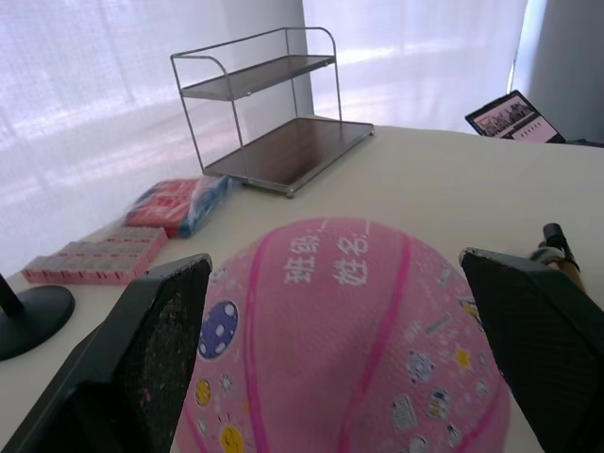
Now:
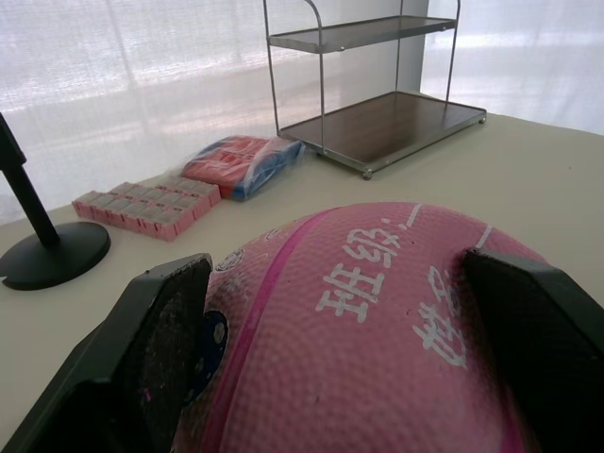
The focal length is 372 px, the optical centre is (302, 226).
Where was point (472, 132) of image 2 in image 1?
[366, 144]
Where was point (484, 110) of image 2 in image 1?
[371, 124]
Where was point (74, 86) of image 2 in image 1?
out of view
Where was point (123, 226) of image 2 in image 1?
[81, 282]
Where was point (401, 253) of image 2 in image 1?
[336, 239]
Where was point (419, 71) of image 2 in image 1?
[310, 93]
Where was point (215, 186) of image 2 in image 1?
[161, 229]
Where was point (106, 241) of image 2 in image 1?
[70, 299]
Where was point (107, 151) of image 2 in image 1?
[36, 216]
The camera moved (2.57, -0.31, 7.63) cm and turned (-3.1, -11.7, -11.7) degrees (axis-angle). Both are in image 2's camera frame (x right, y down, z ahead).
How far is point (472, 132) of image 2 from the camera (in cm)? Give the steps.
Match in image 1: (366, 144)
Lens distortion: small
Corrected for the turn = (366, 144) rotated by (3.1, 11.7, 11.7) degrees = (468, 141)
Shift in y = 141 - 132 = 9 px, too small to triangulate
Estimated depth ≈ 60.4 cm
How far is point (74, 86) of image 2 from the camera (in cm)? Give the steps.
Match in image 1: out of view, so can't triangulate
Estimated depth ≈ 53.6 cm
